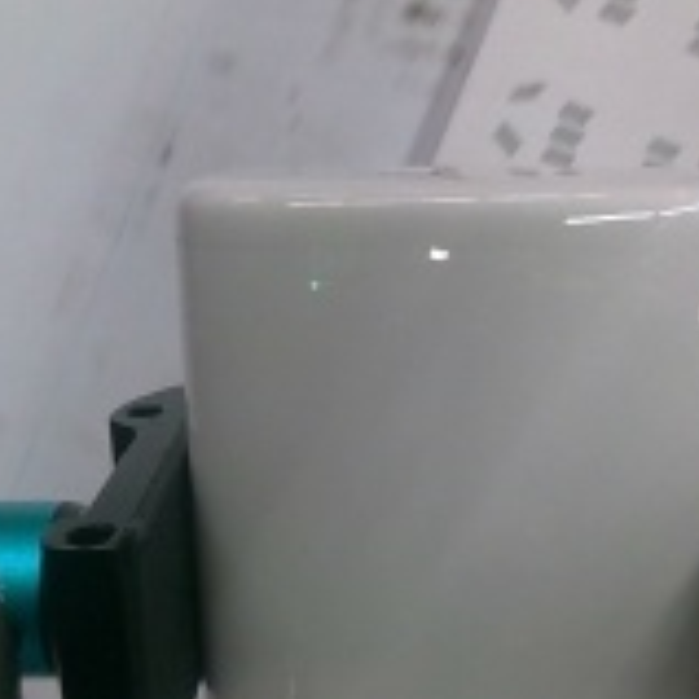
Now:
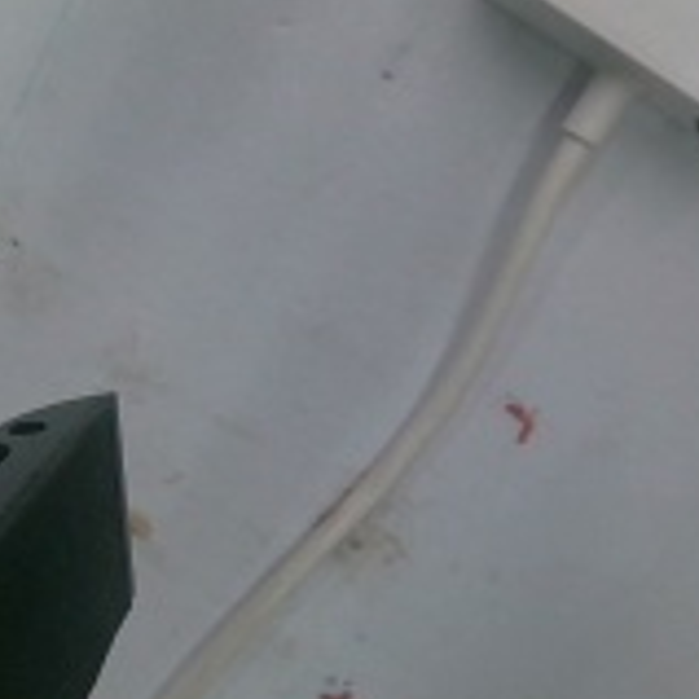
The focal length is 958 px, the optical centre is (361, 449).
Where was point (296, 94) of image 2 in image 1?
hidden
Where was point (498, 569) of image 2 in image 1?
out of view
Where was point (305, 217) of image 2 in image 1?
hidden
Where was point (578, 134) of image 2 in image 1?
hidden
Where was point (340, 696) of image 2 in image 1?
out of view
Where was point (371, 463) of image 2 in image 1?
out of view
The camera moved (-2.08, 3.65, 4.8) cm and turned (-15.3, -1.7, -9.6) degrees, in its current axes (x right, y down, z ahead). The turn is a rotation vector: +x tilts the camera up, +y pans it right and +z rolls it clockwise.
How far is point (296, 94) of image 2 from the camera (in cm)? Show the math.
Match in image 1: hidden, so can't triangulate
Estimated depth ≈ 23.5 cm
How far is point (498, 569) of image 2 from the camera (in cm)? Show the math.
Match in image 1: out of view, so can't triangulate
Estimated depth ≈ 26.4 cm
